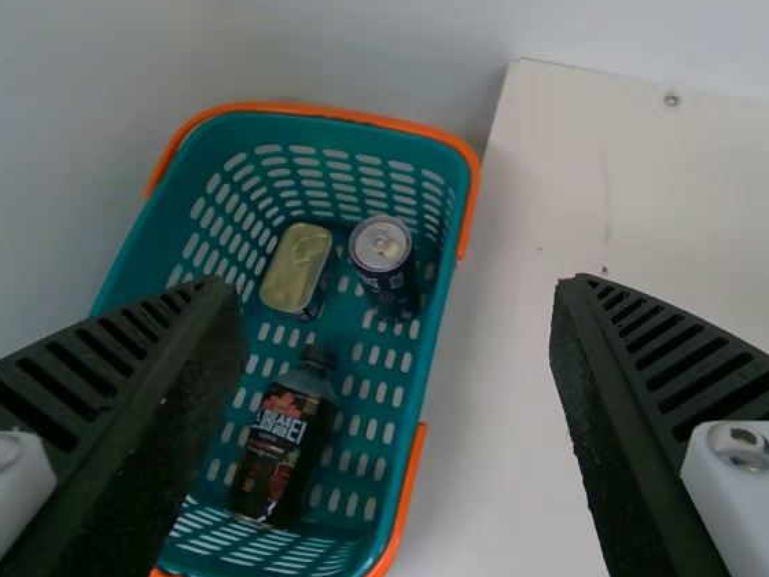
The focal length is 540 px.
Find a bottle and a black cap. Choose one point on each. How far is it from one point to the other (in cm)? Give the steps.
Bottle: at (290, 429), depth ≈ 48.6 cm
Black cap: at (317, 356), depth ≈ 53.0 cm
Difference across the image ≈ 6.0 cm
Depth difference = 53.0 - 48.6 = 4.4 cm
Distance = sqrt(difference across the image^2 + depth difference^2) = sqrt(6.0^2 + 4.4^2) = 7.4 cm
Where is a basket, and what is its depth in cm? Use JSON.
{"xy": [250, 168], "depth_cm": 54.8}
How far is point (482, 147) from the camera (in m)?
0.70
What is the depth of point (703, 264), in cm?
46.7
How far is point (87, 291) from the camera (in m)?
0.52
